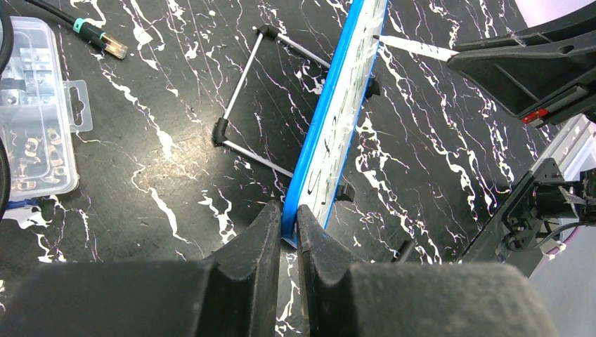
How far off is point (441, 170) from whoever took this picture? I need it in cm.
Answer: Close to 45.1 centimeters.
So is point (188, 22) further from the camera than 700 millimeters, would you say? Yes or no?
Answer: No.
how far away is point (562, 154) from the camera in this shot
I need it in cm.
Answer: Approximately 60.3 centimeters.
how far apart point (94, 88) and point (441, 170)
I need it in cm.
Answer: Straight line: 44.6 centimeters.
